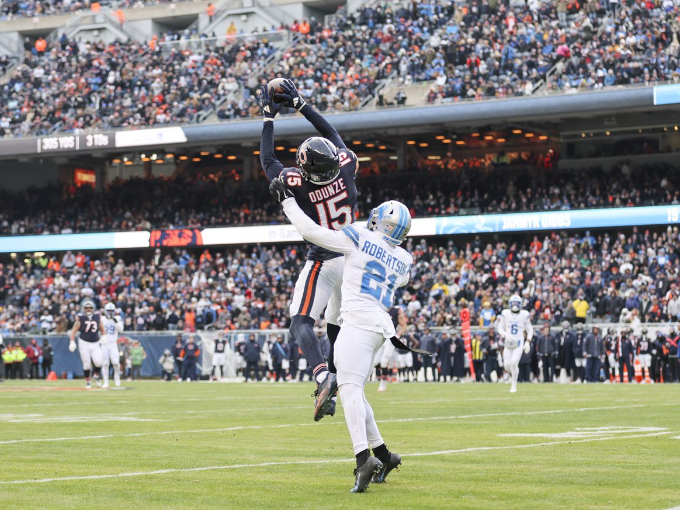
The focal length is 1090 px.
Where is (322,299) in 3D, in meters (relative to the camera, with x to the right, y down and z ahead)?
(-0.15, 0.39, 9.43)

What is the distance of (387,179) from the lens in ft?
148

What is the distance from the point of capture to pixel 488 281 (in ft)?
116

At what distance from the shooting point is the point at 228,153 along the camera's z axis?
49.0 m

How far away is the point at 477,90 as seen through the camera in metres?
39.0

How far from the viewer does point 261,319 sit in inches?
1455

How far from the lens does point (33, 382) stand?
30.5 m

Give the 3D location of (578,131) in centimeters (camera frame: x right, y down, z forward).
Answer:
(947, -490, 4309)

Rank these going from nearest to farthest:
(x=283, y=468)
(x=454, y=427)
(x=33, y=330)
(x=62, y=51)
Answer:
1. (x=283, y=468)
2. (x=454, y=427)
3. (x=33, y=330)
4. (x=62, y=51)

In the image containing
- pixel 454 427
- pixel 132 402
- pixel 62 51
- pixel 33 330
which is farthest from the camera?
pixel 62 51

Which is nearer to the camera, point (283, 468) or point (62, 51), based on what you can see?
point (283, 468)

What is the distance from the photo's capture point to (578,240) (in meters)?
36.4

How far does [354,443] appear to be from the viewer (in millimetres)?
7105

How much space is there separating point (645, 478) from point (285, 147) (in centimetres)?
4063

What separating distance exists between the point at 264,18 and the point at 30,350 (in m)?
22.4

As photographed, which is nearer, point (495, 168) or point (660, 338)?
point (660, 338)

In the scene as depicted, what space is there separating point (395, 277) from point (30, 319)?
3719 cm

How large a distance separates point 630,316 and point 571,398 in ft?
41.5

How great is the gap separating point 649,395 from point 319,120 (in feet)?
37.3

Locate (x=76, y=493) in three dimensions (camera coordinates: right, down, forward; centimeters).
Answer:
(-165, 149, 682)

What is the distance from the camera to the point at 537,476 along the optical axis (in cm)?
740

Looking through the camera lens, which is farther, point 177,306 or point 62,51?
point 62,51

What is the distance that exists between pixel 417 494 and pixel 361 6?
142 ft
